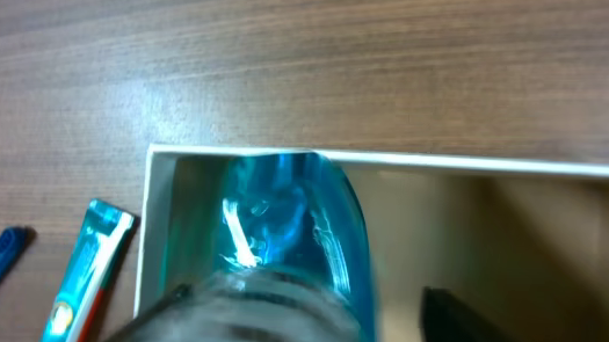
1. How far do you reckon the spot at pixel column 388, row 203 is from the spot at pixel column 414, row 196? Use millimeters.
15 millimeters.
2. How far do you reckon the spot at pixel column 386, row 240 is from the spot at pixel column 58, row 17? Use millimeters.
257 millimeters.
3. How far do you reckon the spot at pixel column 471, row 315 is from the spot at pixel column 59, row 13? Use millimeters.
299 millimeters.
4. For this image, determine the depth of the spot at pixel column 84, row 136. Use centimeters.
24.7 centimeters.
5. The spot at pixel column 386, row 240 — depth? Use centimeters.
20.5 centimeters.
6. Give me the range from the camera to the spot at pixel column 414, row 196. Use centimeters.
20.2 centimeters.
